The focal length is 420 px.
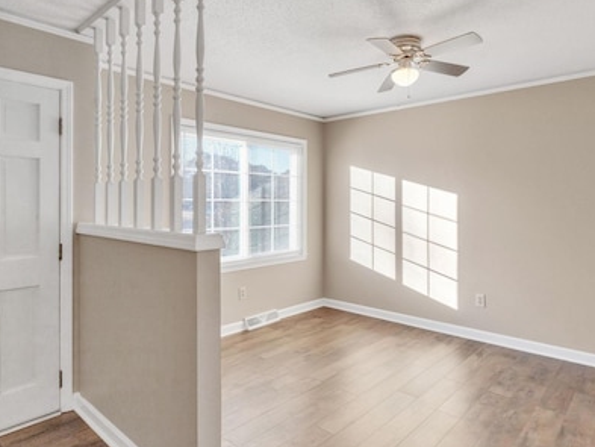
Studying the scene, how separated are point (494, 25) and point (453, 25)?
262mm

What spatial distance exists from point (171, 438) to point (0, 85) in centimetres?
219

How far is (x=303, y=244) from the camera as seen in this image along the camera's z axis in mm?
5161

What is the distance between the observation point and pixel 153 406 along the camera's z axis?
209 centimetres

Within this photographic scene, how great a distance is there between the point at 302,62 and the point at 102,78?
1498mm

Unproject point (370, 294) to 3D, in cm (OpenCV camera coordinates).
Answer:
(87, 83, 499)

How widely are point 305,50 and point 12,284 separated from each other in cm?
244

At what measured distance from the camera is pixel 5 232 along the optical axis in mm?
2537

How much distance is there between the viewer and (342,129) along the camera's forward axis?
5143 mm

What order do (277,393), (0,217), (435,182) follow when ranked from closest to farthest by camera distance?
(0,217)
(277,393)
(435,182)

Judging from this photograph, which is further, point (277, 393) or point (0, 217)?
point (277, 393)

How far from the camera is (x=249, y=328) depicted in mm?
4463

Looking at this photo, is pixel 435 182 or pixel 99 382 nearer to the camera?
pixel 99 382

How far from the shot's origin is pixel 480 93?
3.96 metres

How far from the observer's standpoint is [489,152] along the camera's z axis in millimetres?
3957

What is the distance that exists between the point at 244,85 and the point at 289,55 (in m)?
0.93

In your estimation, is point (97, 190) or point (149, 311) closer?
point (149, 311)

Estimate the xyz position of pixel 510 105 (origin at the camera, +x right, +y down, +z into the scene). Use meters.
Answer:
(2.00, -1.11, 3.79)

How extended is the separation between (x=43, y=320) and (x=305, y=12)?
248 cm

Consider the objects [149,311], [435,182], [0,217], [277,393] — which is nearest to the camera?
[149,311]

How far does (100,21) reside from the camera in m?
2.62

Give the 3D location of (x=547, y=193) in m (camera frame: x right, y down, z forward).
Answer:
(2.22, -0.27, 3.63)

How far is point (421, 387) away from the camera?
311 cm
